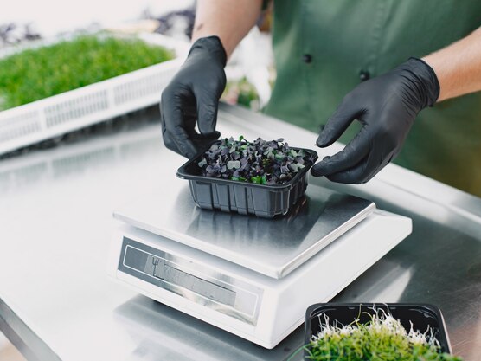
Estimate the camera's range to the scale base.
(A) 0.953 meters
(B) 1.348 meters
A
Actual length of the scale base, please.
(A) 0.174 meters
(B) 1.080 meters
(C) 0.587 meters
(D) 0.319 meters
D
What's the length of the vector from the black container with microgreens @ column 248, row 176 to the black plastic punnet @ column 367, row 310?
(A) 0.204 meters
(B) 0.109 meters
A
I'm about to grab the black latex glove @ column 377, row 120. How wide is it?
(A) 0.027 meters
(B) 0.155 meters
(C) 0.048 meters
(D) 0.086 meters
D
